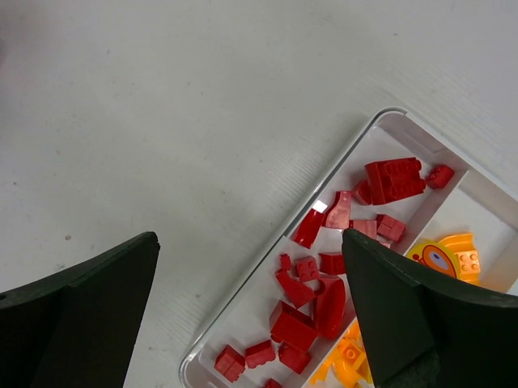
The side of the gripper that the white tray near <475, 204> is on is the right.
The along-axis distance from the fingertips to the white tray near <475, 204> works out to 88 mm.
